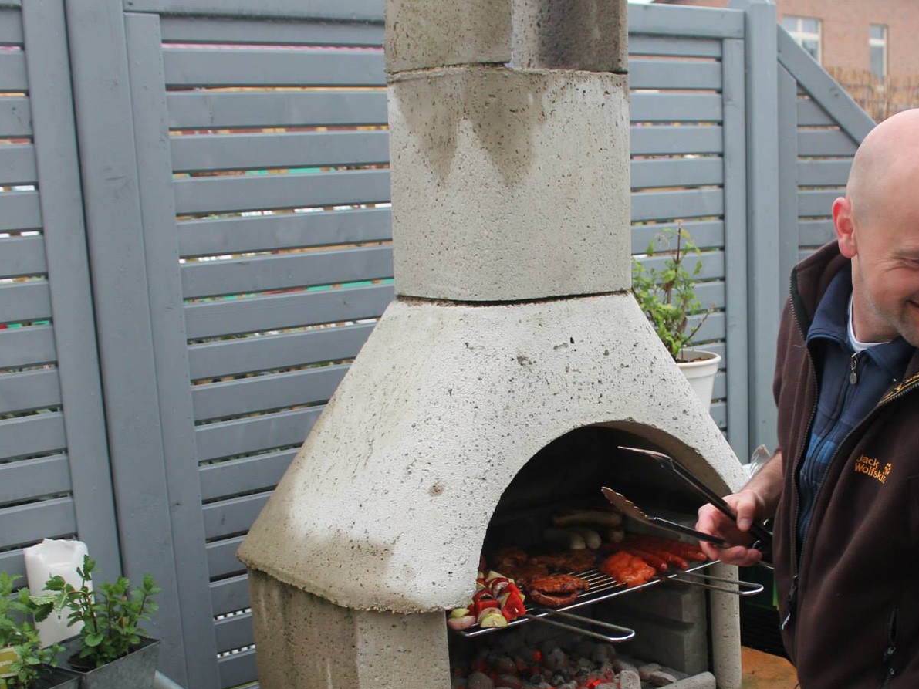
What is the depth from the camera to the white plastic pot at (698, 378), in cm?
410.5
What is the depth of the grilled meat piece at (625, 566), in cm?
326.2
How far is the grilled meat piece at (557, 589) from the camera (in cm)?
311.5
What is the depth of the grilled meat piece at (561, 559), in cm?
342.4
